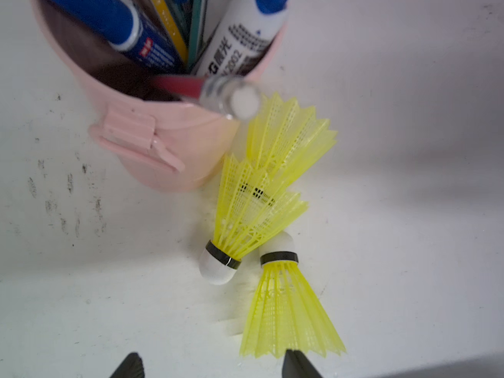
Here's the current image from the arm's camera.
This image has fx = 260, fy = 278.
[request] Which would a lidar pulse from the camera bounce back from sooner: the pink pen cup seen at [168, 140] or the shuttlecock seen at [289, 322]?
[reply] the pink pen cup
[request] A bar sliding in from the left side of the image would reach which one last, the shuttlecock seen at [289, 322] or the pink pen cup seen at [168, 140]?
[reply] the shuttlecock
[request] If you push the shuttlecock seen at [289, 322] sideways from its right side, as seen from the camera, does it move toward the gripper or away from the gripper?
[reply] toward the gripper
